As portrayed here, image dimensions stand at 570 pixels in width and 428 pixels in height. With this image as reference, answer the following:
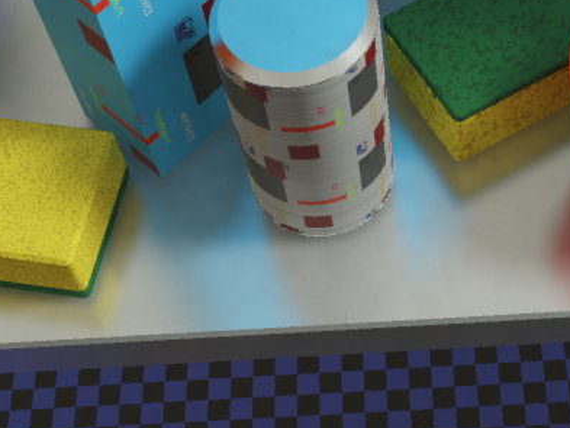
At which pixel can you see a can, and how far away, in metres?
[306,90], 0.478 metres

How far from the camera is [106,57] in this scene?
53.1cm

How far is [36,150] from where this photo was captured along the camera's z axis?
579mm

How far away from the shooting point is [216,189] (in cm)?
59.7

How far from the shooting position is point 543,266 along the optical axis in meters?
0.556

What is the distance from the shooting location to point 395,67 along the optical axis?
60.4cm

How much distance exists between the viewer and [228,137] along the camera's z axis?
2.006ft

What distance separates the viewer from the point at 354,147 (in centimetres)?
52.1

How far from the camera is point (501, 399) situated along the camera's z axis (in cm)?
148.3

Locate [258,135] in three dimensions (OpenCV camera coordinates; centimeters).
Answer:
(-1.0, -3.1, 51.3)
